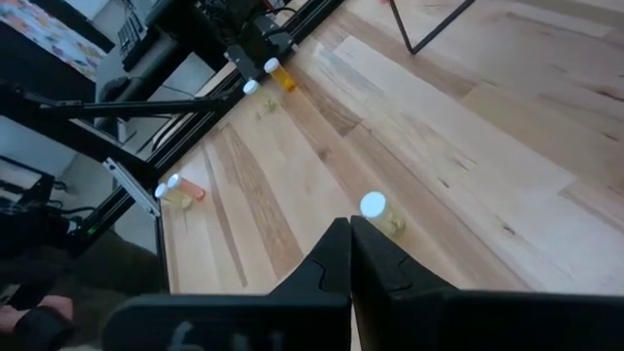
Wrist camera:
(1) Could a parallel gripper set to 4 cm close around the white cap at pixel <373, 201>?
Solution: yep
